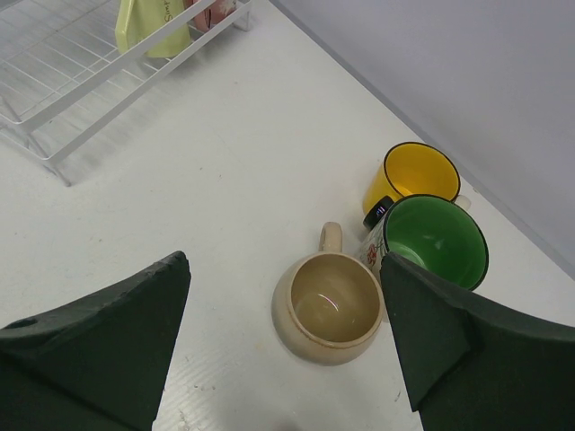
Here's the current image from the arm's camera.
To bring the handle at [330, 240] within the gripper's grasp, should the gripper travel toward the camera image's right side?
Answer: yes
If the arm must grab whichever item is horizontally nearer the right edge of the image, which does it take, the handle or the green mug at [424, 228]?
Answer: the green mug
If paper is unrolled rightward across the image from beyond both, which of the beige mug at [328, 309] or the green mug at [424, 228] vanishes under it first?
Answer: the beige mug
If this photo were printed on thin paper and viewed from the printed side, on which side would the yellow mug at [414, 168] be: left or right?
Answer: right
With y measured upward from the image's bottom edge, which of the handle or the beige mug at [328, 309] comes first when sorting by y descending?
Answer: the handle
